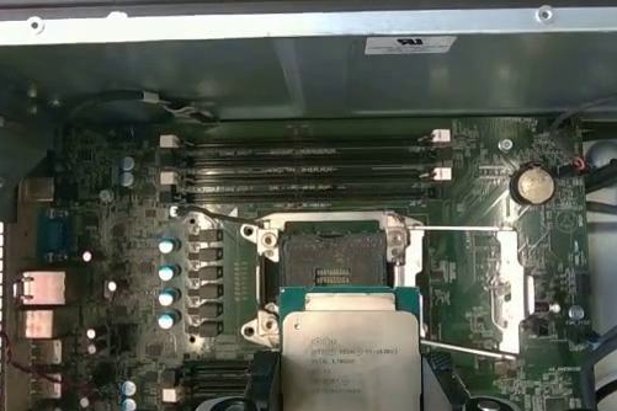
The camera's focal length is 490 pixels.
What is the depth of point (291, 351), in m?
0.15
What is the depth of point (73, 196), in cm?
27.7
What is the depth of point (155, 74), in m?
0.21
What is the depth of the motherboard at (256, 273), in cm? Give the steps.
Real size ≈ 28.4 cm
Edge pixels: (65, 276), (588, 269)
Size in the image = sqrt((588 - 65)^2 + (276 - 269)^2) = 523 px
Distance from the camera = focal length * real size / size in the image = 490 * 28.4 / 523 = 26.6 cm
